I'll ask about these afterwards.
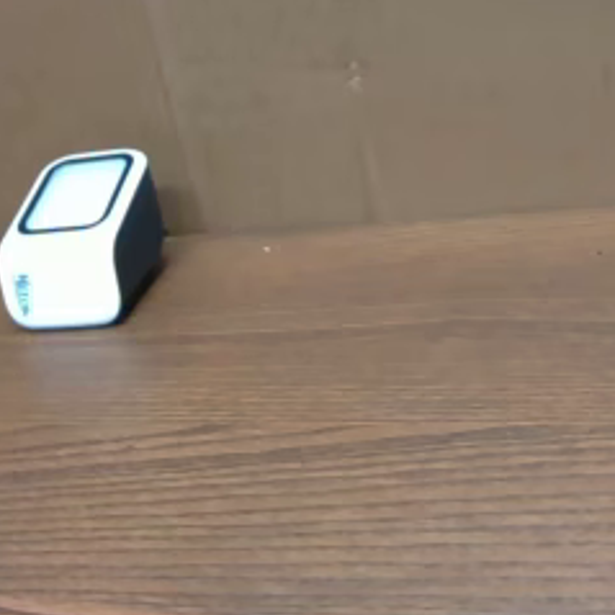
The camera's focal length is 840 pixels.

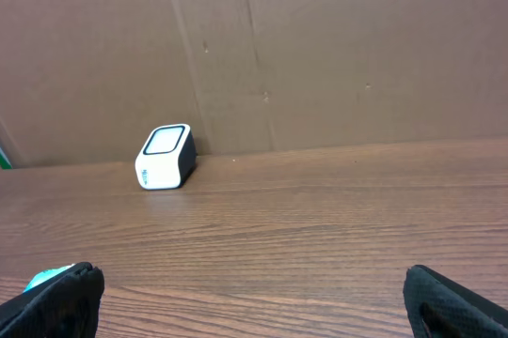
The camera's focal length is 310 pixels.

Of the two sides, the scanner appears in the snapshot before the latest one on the left.
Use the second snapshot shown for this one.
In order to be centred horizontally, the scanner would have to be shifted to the right.
